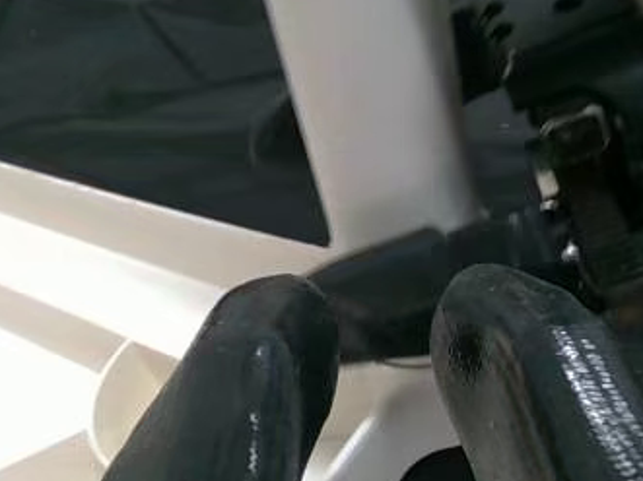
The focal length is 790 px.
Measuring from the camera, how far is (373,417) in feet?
0.600

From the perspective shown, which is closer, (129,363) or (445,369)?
(445,369)

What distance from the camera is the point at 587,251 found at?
0.507 ft

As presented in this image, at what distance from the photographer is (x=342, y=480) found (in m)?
0.179

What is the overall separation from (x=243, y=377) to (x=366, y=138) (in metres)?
0.109

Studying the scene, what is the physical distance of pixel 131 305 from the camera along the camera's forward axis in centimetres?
26.5

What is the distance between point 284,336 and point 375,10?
0.095 m

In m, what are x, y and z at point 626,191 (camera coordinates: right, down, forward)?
(0.062, -0.010, 0.161)

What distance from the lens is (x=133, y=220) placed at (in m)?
0.282

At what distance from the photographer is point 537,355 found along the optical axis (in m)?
0.070

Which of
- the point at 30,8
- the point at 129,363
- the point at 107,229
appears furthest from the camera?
the point at 30,8

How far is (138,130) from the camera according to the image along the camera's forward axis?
1.223 feet

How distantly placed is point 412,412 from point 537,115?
3.04 inches

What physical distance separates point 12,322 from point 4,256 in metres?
0.037

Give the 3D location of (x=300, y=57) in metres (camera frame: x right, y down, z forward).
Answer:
(-0.004, -0.039, 0.169)

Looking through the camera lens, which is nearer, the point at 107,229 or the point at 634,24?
the point at 634,24

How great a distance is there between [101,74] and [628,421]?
39.8 centimetres

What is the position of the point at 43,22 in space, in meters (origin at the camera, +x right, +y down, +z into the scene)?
(-0.168, -0.132, 0.484)

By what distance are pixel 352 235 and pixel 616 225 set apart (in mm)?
60

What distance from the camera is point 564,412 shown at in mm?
65

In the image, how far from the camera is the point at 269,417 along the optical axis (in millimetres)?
67

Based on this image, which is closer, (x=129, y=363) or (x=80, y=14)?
(x=129, y=363)

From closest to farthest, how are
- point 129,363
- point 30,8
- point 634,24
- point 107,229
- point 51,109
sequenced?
point 634,24 → point 129,363 → point 107,229 → point 51,109 → point 30,8
